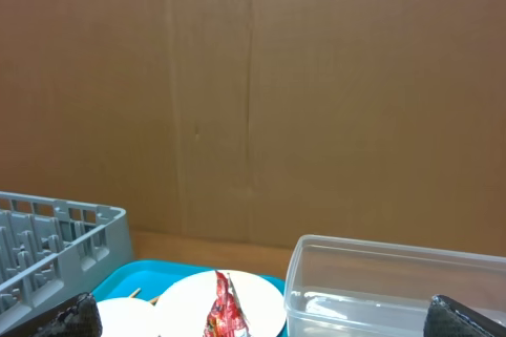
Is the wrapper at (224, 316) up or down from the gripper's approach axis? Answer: down
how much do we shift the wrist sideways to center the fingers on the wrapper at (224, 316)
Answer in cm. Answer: left 4.9
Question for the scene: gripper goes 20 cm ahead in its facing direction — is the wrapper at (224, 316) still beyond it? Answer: yes
